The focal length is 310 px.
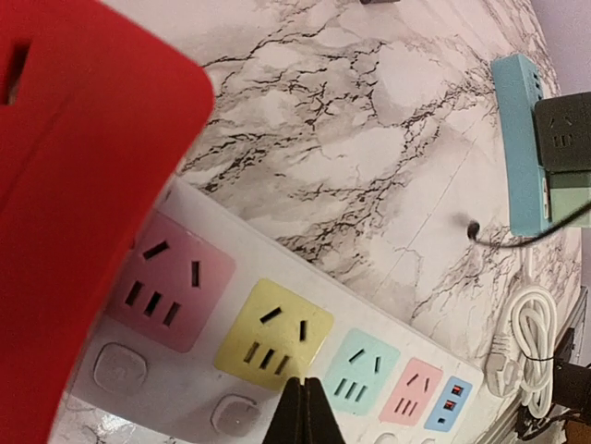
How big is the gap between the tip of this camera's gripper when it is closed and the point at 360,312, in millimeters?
37

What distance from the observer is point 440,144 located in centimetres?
17.9

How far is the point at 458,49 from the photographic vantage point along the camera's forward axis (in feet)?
0.639

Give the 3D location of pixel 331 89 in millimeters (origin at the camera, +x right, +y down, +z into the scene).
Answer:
(14, -68, 142)

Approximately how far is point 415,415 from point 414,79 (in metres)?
0.192

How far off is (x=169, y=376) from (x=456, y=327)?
18.7 cm

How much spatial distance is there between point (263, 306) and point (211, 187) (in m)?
0.052

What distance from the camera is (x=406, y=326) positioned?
0.127 meters

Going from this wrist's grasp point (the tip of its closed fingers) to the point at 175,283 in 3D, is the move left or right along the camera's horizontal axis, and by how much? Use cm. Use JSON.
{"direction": "left", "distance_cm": 3.7}

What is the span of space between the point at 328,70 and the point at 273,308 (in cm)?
11.5

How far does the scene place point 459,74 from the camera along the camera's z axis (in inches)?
7.60

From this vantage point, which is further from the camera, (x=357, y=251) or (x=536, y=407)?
(x=536, y=407)

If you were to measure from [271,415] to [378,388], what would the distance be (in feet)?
0.162

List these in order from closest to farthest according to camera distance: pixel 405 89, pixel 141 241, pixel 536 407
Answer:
pixel 141 241, pixel 405 89, pixel 536 407

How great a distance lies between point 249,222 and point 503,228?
210 mm

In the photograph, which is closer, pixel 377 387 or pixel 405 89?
pixel 377 387

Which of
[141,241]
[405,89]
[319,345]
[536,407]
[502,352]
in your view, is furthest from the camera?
[536,407]

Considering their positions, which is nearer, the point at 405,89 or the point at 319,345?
the point at 319,345

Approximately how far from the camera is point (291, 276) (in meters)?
0.101

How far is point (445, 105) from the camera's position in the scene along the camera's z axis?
0.600 ft

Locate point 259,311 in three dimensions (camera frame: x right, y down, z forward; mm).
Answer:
(-13, 26, 96)

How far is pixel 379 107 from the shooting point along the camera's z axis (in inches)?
6.13

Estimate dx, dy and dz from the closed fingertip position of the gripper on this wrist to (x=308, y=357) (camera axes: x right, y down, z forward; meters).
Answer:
(0.002, -0.007, 0.012)

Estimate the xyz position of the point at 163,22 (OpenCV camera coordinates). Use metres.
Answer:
(-0.059, -0.088, 0.105)

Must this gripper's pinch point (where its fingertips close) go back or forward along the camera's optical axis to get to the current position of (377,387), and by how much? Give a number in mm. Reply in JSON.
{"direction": "forward", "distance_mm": 27}

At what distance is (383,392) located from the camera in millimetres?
122

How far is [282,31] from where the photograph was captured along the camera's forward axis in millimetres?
130
